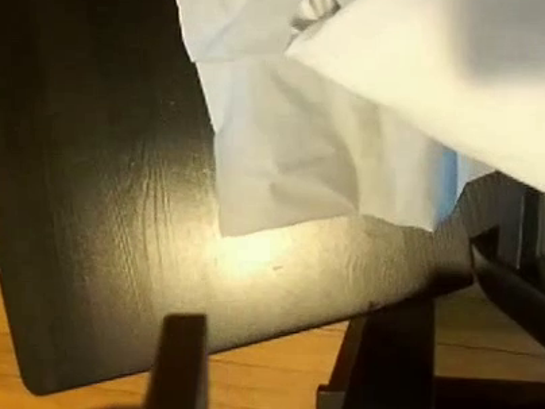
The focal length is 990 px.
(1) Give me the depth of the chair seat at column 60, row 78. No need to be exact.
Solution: about 86 centimetres
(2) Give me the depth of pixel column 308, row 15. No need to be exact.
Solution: about 76 centimetres
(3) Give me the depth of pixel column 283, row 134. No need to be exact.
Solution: about 79 centimetres
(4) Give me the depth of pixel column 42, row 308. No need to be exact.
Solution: about 89 centimetres
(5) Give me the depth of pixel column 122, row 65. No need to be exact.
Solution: about 85 centimetres
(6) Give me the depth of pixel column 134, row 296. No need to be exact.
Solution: about 88 centimetres
